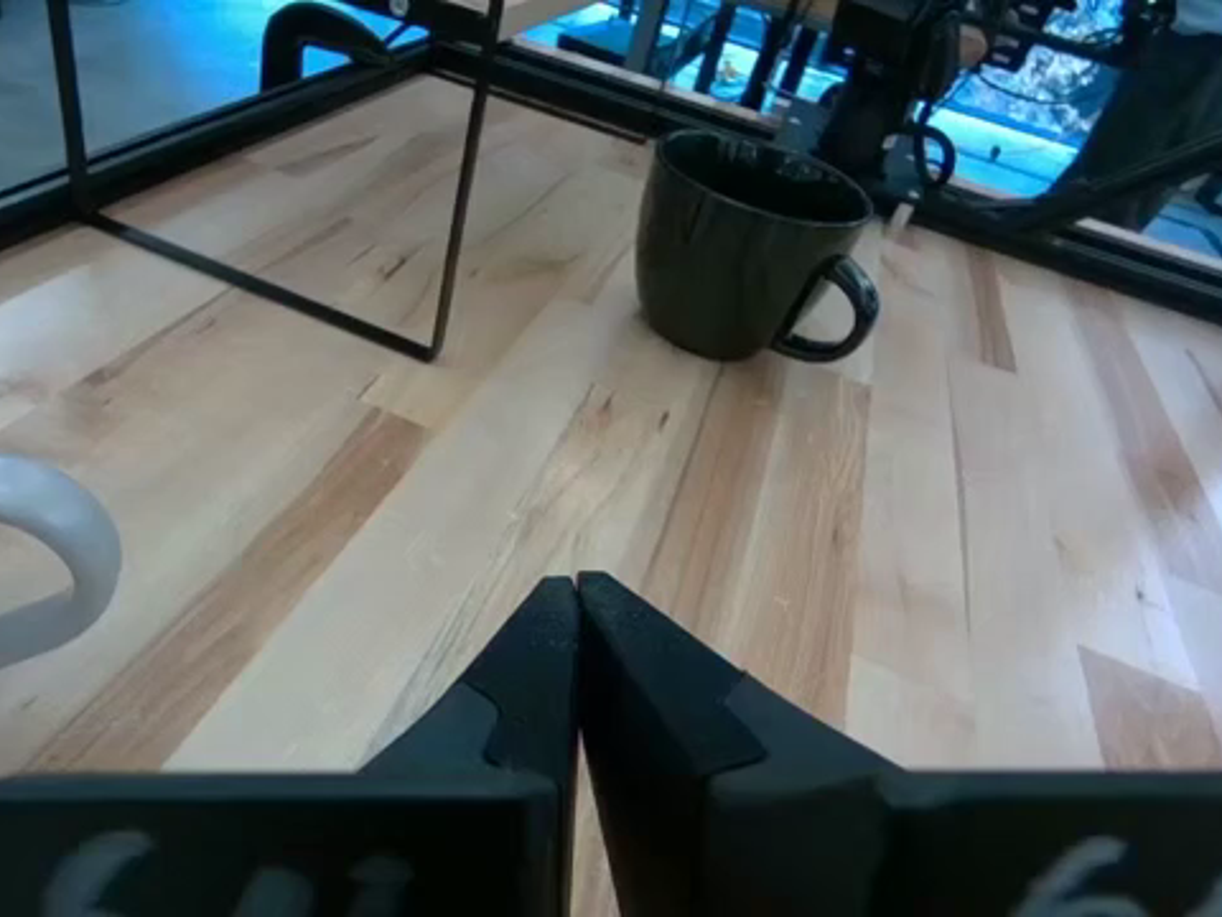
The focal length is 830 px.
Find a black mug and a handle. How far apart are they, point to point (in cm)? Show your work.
Black mug: pixel (754, 215), depth ≈ 36.4 cm
Handle: pixel (3, 487), depth ≈ 16.3 cm
Gap in the image plane ≈ 24.2 cm
Depth gap = 36.4 − 16.3 = 20.1 cm
Total distance = √(gap in the image plane² + depth gap²) = √(24.2² + 20.1²) = 31.5 cm
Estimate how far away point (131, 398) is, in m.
0.322
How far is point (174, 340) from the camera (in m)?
0.357
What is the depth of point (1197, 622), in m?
0.345
